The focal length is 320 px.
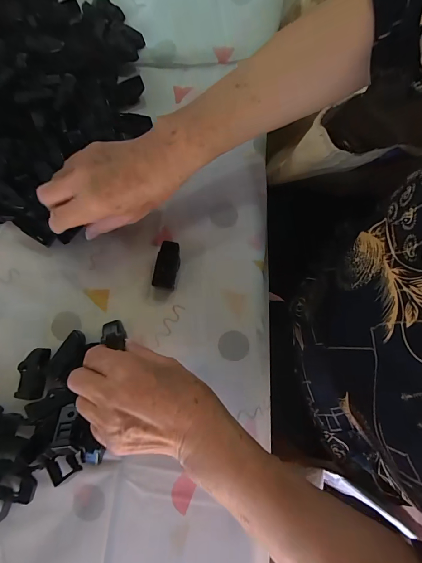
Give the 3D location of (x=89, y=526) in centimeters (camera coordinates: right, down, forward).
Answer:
(-11.4, 23.0, 28.8)

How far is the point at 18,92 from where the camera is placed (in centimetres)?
36.0

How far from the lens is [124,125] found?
37.5cm

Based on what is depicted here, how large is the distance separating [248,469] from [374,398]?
0.114 m

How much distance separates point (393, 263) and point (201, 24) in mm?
366

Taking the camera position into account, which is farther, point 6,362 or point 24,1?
point 24,1

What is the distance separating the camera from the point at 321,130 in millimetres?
350

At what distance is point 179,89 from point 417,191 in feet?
1.003

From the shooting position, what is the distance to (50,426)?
0.989ft

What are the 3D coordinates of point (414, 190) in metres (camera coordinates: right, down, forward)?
(0.158, -0.071, 0.249)

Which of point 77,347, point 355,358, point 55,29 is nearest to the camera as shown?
point 355,358

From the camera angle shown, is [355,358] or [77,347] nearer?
[355,358]

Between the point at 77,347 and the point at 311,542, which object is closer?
the point at 311,542

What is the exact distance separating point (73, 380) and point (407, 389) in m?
0.258

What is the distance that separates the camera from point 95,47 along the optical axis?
385 mm

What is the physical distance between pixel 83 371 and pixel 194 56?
0.389 metres

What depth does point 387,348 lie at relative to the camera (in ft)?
0.781

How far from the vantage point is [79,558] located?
0.282 m

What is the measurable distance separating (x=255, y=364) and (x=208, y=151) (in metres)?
0.217

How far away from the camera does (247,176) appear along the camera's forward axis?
0.372m

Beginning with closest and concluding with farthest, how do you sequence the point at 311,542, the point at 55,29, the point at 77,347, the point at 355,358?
the point at 311,542 → the point at 355,358 → the point at 77,347 → the point at 55,29

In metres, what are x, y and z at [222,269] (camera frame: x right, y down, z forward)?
(0.013, -0.012, 0.349)

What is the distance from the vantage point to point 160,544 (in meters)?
0.286
